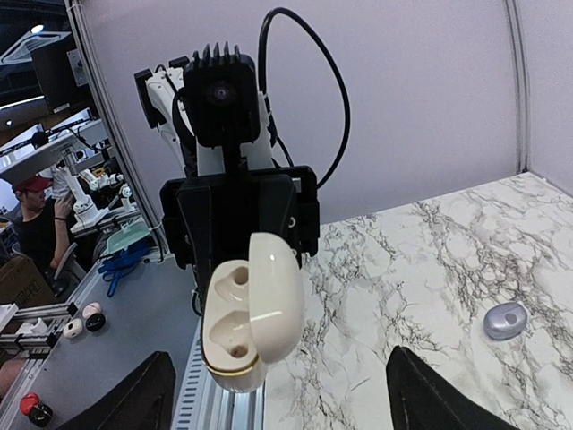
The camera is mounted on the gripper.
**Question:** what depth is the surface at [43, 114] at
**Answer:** approx. 389.5 centimeters

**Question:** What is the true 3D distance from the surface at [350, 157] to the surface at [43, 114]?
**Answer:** approx. 538.3 centimeters

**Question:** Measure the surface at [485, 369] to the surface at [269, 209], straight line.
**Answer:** approx. 33.6 centimeters

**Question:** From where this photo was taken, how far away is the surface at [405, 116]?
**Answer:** approx. 65.6 centimeters

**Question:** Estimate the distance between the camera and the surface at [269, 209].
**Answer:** approx. 16.3 centimeters

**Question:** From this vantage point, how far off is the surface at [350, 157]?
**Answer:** approx. 70.0 centimeters

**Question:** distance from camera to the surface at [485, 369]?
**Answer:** approx. 28.0 centimeters

